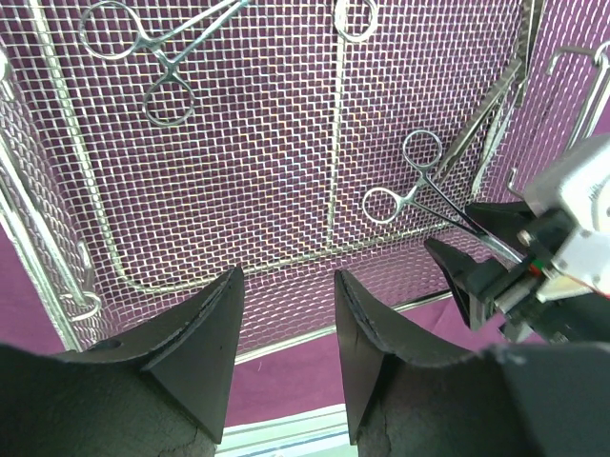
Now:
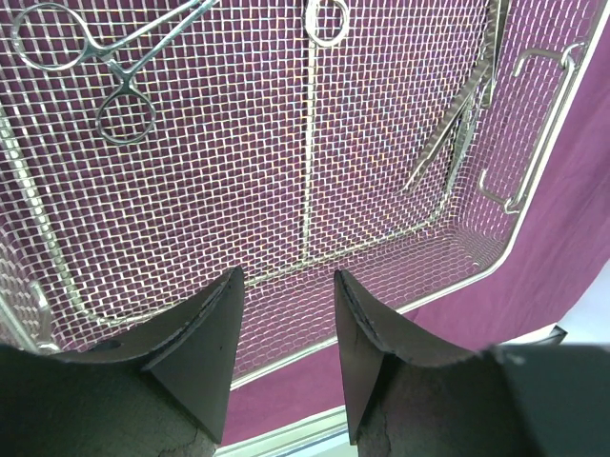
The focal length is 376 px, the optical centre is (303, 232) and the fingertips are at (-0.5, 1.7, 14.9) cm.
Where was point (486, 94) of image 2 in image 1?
[520, 93]
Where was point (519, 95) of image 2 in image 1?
[553, 92]
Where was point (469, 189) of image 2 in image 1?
[499, 189]
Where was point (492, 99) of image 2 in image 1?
[525, 97]
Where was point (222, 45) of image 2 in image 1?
[256, 39]
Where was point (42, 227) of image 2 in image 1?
[93, 196]
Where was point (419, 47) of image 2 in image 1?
[448, 44]
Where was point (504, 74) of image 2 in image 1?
[538, 72]
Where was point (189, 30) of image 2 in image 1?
[228, 25]
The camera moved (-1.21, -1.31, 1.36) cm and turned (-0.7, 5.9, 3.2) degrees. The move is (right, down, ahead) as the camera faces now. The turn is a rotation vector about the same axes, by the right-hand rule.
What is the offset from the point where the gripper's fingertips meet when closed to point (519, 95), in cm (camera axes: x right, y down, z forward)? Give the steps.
Match in image 1: (553, 92)
Lens distortion: small
Without the rotation = (553, 92) rotated by (0.7, -5.9, -3.2) degrees = (494, 83)
Shift in x = 494 - 519 = -25 px
Pixels from centre = 494 - 303 = 191 px
Depth = (focal length · move right - pixels from centre · move ahead) / shift = (376 · (-1.21) - 191 · 1.36) / (-25) = (-454.96 - 259.76) / (-25) = -714.72 / (-25) = 28.6 cm
Right of the camera ≈ 16.7 cm
Down from the camera ≈ -10.6 cm
From the fingertips = (right, down, depth) - fingertips = (16.7, -10.6, 28.6) - (-0.5, 1.7, 14.9) = (17.2, -12.3, 13.7) cm
Is that point where the fingertips would close? no
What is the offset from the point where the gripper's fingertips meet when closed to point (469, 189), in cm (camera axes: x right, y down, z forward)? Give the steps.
Match in image 1: (499, 189)
Lens distortion: small
Without the rotation = (499, 189) rotated by (0.7, -5.9, -3.2) degrees = (450, 177)
Shift in x = 450 - 469 = -19 px
Pixels from centre = 450 - 303 = 147 px
Depth = (focal length · move right - pixels from centre · move ahead) / shift = (376 · (-1.21) - 147 · 1.36) / (-19) = (-454.96 - 199.92) / (-19) = -654.88 / (-19) = 34.5 cm
Right of the camera ≈ 15.4 cm
Down from the camera ≈ -4.0 cm
From the fingertips = (right, down, depth) - fingertips = (15.4, -4.0, 34.5) - (-0.5, 1.7, 14.9) = (15.9, -5.7, 19.6) cm
Is that point where the fingertips would close? no
